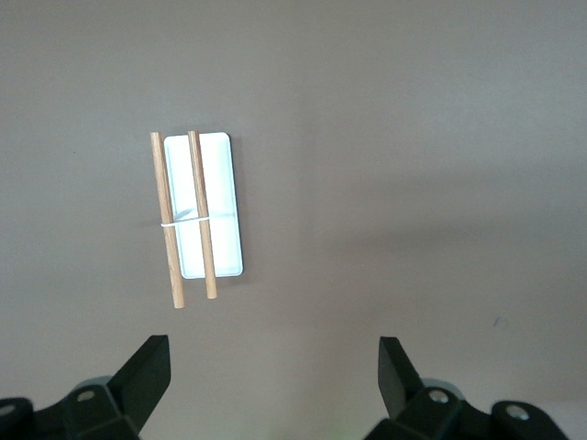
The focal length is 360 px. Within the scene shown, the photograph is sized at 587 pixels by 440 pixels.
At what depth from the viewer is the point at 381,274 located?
2.037 ft

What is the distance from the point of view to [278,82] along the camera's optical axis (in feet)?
1.86

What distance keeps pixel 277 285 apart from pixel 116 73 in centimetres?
43.6

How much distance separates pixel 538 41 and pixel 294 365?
67.6 centimetres

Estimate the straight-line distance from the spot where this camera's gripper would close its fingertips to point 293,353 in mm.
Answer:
512

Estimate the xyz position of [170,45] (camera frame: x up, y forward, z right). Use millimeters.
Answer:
(283, 558, -200)

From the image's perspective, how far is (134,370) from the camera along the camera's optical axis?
0.12 m

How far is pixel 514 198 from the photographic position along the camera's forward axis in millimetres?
598

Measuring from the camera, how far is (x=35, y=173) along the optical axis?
0.59m

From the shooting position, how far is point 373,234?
0.61 meters

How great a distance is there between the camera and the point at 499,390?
2.160ft

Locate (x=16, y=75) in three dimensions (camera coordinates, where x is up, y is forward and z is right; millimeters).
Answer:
(237, 565, -447)

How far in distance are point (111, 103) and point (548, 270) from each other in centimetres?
79.5

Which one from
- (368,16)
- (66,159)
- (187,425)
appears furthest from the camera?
(187,425)

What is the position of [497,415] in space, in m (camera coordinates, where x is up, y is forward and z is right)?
(-0.054, 0.098, 0.056)

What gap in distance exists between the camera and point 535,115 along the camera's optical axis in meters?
0.57

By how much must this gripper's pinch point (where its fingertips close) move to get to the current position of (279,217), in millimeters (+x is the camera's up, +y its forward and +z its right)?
(73, 440, -19)

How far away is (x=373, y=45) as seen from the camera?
1.830 feet

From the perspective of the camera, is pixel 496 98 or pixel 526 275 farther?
pixel 526 275

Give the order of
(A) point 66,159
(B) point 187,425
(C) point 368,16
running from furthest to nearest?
1. (B) point 187,425
2. (A) point 66,159
3. (C) point 368,16

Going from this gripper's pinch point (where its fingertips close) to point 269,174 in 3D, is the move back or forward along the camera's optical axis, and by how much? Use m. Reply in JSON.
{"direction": "forward", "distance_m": 0.427}

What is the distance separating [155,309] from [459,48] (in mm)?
672

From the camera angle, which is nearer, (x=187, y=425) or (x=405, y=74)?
(x=405, y=74)

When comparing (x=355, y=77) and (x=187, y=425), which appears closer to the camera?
(x=355, y=77)

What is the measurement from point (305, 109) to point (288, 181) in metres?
0.12

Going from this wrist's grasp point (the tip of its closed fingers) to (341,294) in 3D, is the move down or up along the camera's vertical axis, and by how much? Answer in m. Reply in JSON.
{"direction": "down", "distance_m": 0.063}

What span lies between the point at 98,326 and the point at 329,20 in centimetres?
65.5
